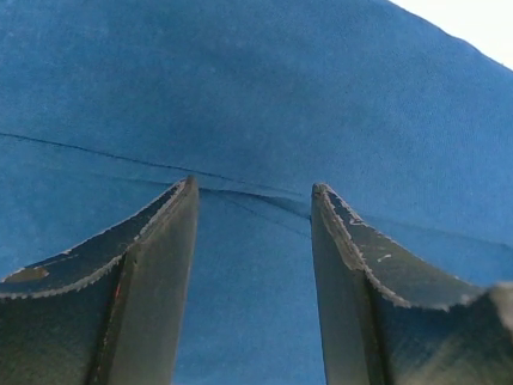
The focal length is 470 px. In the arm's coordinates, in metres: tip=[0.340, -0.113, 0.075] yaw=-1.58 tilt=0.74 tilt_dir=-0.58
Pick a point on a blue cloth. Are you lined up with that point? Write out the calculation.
Blue cloth: at (108, 37)
Where the gripper would land, going straight down: (199, 144)
Gap right in the picture ~ -0.033 m
Gap up in the picture ~ 0.046 m
Picture right, in the arm's axes = (cos(yaw), sin(yaw)) = (cos(-1.58), sin(-1.58)) = (-0.009, -1.000)
Picture up, in the arm's axes = (-sin(yaw), cos(yaw)) = (1.000, -0.009)
Move = gap right * picture right + gap up * picture up = -0.033 * (-0.009, -1.000) + 0.046 * (1.000, -0.009) = (0.046, 0.033) m
Target = tip + move = (0.340, -0.113) + (0.046, 0.033) = (0.386, -0.080) m
Distance to move = sqrt(0.046**2 + 0.033**2) = 0.057 m
Lined up (within 0.02 m)? 0.057 >= 0.02, so no
